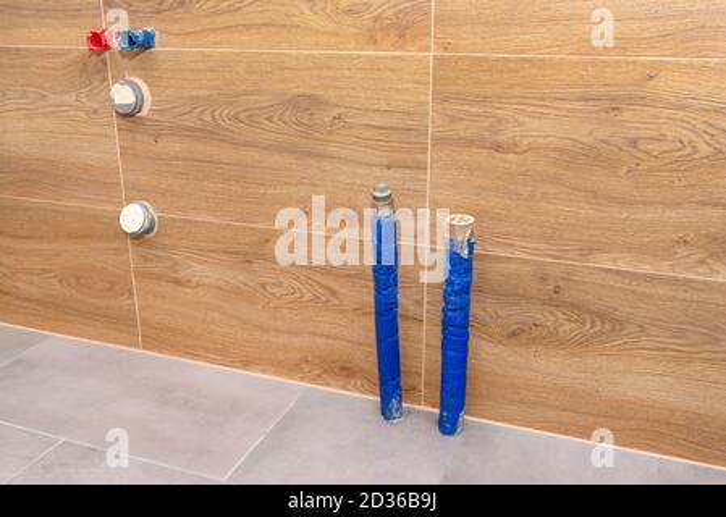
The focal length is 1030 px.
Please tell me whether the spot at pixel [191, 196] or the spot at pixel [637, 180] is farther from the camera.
The spot at pixel [191, 196] is more distant.
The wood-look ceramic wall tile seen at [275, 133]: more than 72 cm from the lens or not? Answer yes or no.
Yes.
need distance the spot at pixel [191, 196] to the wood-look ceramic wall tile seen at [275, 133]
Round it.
They're about 21 cm apart.
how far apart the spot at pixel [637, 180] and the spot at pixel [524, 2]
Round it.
The distance is about 30 cm.
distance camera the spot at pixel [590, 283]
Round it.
Roughly 157 cm from the viewpoint.
